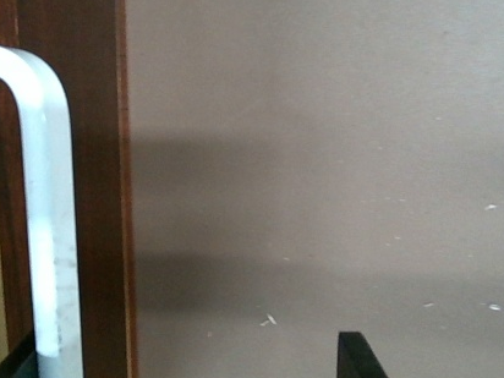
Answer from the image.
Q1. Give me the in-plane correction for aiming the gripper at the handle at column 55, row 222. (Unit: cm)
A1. 3.6 cm left, 5.3 cm up

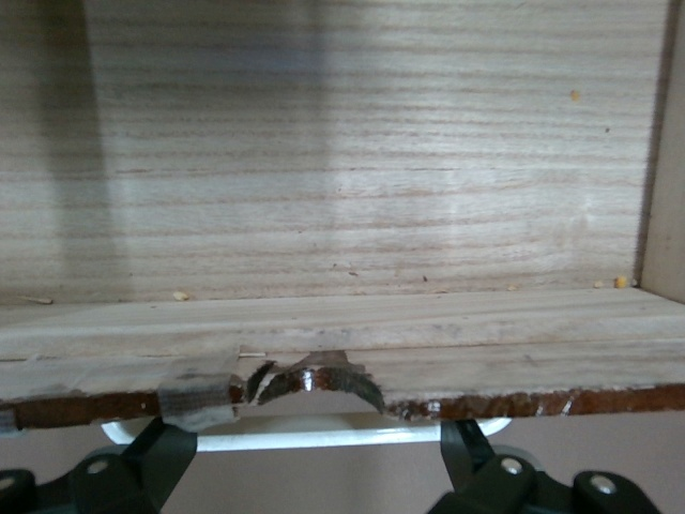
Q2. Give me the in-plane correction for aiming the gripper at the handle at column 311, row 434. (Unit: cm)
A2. 0.6 cm left, 2.5 cm down

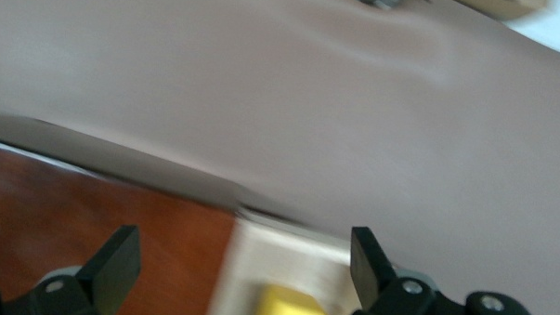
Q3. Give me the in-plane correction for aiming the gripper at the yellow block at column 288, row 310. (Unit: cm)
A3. 3.0 cm right, 14.3 cm down

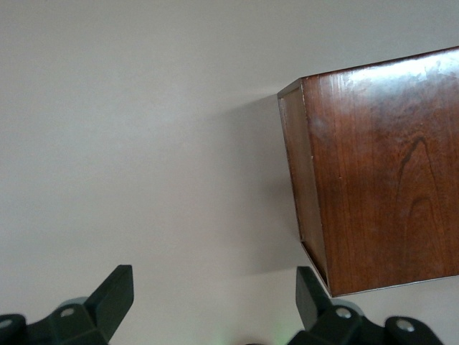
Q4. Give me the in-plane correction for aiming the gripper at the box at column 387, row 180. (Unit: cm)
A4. 24.1 cm right, 3.4 cm up

